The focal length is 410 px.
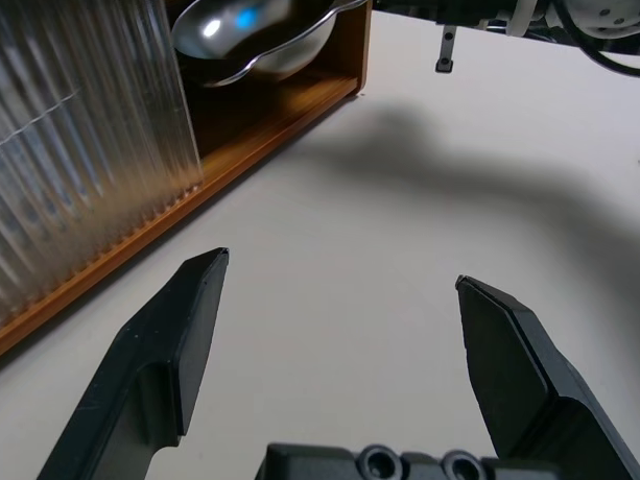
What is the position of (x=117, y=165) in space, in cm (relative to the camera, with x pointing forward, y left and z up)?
(22.1, 10.9, 4.0)

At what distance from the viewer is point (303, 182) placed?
0.312 metres

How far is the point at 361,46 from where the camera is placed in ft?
1.197

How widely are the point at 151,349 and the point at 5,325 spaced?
0.620ft

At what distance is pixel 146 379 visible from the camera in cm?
6.7

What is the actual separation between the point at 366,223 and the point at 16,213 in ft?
0.640

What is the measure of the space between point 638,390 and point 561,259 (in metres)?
0.084

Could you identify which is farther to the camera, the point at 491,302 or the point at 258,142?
the point at 258,142

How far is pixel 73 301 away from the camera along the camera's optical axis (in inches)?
9.49

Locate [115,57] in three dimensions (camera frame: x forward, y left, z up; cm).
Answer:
(19.4, 9.7, 8.7)

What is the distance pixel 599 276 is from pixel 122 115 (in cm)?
28.5

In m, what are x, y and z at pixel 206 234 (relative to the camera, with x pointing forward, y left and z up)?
(0.277, 0.076, 0.004)

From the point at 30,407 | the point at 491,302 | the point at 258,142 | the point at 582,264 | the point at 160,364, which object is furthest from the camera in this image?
the point at 258,142

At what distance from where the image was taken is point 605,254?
10.02 inches

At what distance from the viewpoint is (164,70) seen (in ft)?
0.717

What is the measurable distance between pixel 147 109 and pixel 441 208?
7.68 inches

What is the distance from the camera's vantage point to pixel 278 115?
339 mm

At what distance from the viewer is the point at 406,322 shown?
225 mm

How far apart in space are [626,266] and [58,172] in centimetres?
32.2

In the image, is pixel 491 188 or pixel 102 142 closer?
pixel 102 142

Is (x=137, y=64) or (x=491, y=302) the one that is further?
(x=137, y=64)

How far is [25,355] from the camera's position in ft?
0.716

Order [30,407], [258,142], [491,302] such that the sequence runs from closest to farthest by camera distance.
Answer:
[491,302], [30,407], [258,142]
